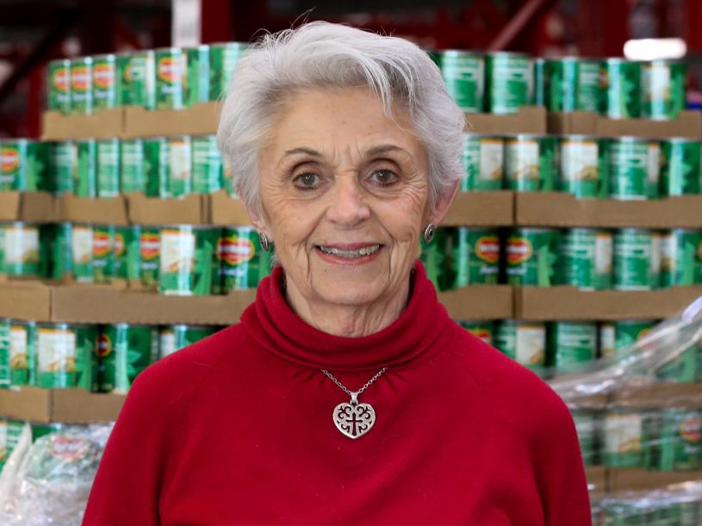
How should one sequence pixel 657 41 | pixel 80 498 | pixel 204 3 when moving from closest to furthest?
pixel 80 498 → pixel 204 3 → pixel 657 41

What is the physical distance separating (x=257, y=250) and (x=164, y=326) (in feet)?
0.95

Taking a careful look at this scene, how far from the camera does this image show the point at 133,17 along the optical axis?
36.3 feet

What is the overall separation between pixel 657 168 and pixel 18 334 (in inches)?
67.0

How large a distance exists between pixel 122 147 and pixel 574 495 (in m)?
1.88

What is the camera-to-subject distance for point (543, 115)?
10.2ft

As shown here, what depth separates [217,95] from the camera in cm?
297

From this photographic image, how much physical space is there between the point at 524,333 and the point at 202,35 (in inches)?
77.9

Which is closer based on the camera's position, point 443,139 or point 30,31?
point 443,139

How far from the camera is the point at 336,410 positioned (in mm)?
1576

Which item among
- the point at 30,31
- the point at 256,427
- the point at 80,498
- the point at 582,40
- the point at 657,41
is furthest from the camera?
the point at 657,41

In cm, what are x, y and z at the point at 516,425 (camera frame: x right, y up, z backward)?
(22, -22, -158)

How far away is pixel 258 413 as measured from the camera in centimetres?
158

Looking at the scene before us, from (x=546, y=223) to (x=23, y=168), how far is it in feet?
4.84

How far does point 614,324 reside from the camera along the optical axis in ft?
10.0

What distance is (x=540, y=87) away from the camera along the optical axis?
322 centimetres

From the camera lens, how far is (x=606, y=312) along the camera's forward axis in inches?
119

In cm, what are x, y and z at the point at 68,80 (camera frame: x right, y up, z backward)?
(-83, 54, -342)

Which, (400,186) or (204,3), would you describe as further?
(204,3)

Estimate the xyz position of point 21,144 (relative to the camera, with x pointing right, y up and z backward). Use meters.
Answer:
(-0.93, 0.34, -3.28)

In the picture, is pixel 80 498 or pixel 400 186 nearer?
pixel 400 186

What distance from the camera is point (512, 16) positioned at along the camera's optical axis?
6594 millimetres

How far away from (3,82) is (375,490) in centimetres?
710
